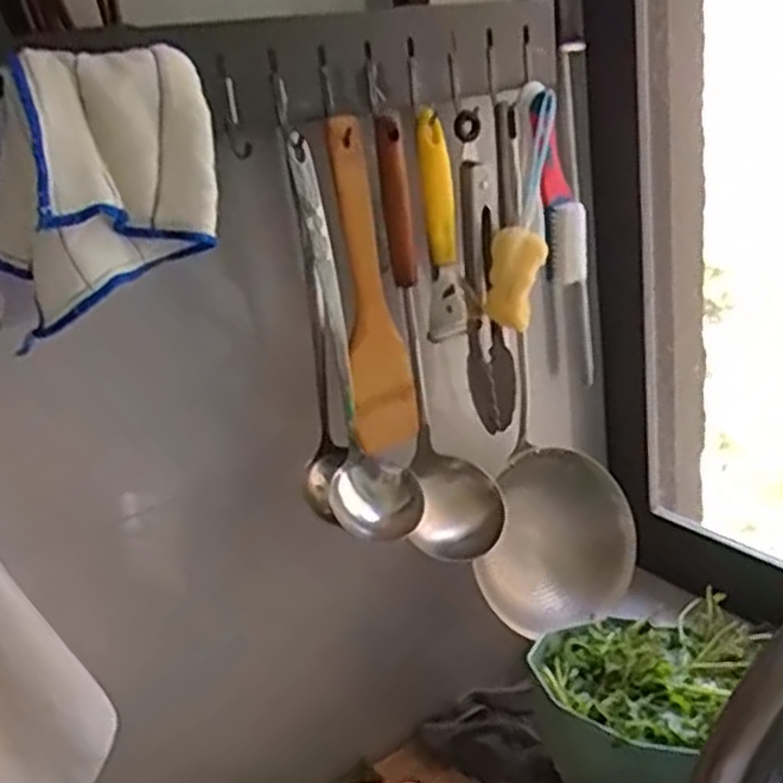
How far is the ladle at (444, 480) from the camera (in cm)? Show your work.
Opposite edges: (396, 115), (436, 560)
Physical span ≈ 33.2 cm
Span in the image = sqrt((436 - 396)^2 + (560 - 115)^2) = 447 px
Focal length ≈ 850 px
Distance = focal length * physical span / span in the image = 850 * 33.2 / 447 = 63.1 cm
